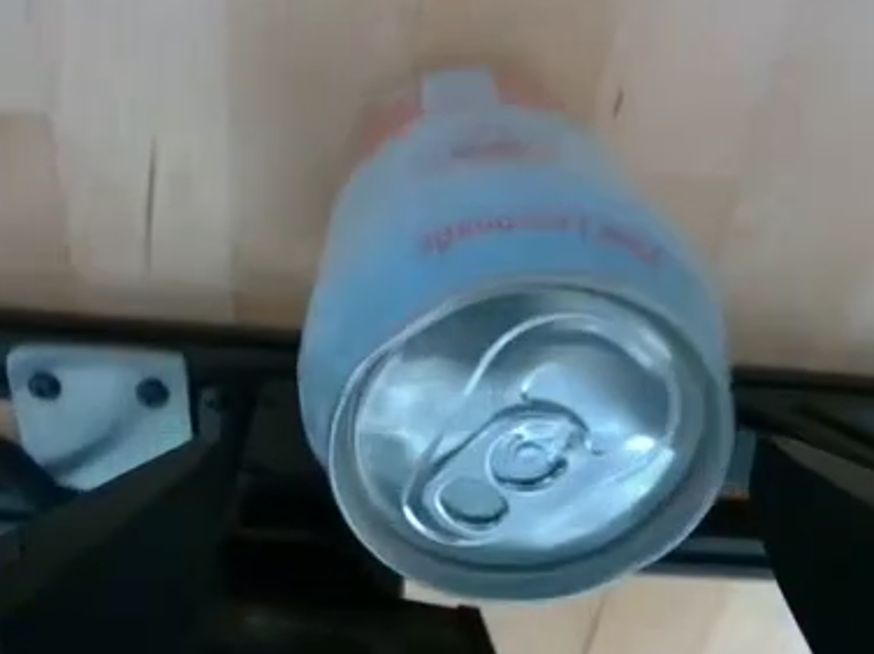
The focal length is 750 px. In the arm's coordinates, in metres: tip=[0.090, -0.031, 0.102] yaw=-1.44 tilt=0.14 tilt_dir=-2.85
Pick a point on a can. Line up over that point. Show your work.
Can: pixel (515, 372)
Going straight down, the gripper lands at: (482, 468)
Offset right in the image ~ 0.003 m
Offset up in the image ~ 0.019 m
Image right, in the arm's axes = (cos(yaw), sin(yaw)) = (cos(-1.44), sin(-1.44)) = (0.130, -0.991)
Image up, in the arm's axes = (-sin(yaw), cos(yaw)) = (0.991, 0.130)
Move = offset right * image right + offset up * image up = 0.003 * (0.130, -0.991) + 0.019 * (0.991, 0.130) = (0.019, -0.001) m
Target = tip + move = (0.090, -0.031) + (0.019, -0.001) = (0.109, -0.032) m
Distance to move = sqrt(0.019**2 + (-0.001)**2) = 0.019 m
Lined up to begin with (within 0.02 m)? 0.019 < 0.02, so yes
